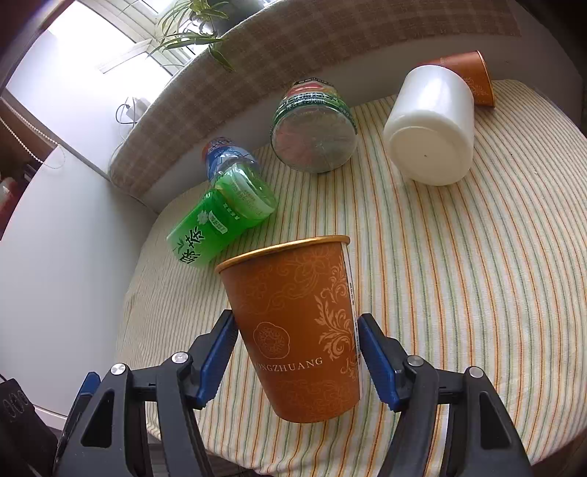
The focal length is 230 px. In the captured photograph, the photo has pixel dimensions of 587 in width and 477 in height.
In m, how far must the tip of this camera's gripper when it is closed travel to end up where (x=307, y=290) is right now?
0.047

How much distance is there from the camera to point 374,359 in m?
0.086

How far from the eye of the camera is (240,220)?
0.704 feet

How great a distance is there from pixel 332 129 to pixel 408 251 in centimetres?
12.6

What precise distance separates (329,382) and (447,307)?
9.0cm

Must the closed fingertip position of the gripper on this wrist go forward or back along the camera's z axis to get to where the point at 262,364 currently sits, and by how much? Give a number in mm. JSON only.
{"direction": "back", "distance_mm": 35}

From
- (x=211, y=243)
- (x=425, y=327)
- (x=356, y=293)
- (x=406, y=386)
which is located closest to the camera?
(x=406, y=386)

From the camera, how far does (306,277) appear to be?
8.7 centimetres

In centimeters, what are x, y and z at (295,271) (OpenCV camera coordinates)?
(0.0, 0.7, 8.7)

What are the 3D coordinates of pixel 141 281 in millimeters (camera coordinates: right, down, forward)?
(-312, 57, 380)

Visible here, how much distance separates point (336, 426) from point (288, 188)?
237 mm

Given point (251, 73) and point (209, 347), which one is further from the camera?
point (251, 73)

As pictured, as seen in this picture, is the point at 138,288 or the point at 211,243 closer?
the point at 211,243

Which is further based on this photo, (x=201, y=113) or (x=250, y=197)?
(x=201, y=113)

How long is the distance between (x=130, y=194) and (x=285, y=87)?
1.681ft

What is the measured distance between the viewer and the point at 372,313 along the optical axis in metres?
0.143

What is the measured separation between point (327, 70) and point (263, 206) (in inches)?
9.71

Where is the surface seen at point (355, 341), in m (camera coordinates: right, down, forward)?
(0.029, 0.042, 0.100)

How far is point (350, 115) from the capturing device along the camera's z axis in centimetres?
18.1

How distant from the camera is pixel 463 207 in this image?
135mm

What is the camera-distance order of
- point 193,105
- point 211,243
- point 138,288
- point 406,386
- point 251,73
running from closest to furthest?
point 406,386 → point 211,243 → point 251,73 → point 193,105 → point 138,288

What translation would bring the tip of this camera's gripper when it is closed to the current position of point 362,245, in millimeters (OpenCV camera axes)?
(51, -42, 42)

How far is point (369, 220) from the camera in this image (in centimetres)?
17.8

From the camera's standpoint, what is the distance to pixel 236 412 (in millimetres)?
156

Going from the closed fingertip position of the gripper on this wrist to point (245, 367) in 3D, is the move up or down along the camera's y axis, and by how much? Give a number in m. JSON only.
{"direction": "down", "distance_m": 0.062}

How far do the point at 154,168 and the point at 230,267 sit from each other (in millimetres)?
498

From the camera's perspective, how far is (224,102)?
12.15 inches
